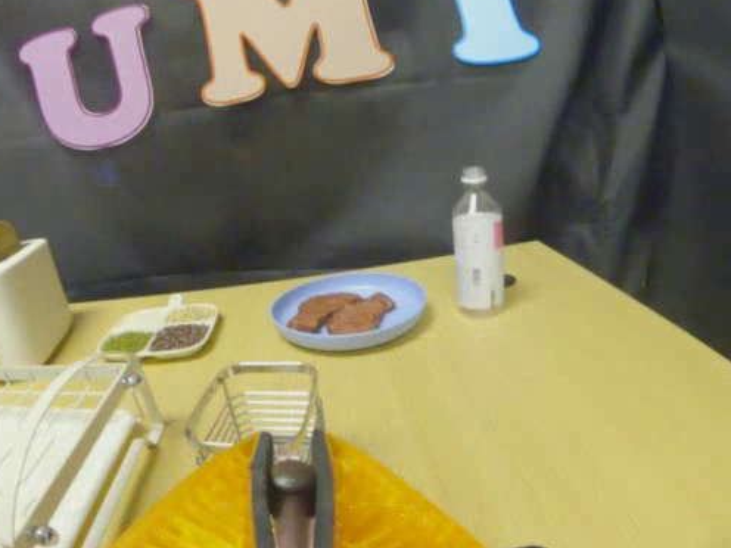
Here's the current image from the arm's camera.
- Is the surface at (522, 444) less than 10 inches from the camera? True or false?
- False
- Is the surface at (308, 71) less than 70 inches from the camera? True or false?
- True
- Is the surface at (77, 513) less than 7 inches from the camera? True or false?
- False
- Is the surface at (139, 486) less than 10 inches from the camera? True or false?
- False
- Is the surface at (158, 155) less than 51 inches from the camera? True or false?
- True
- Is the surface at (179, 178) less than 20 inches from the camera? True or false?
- False
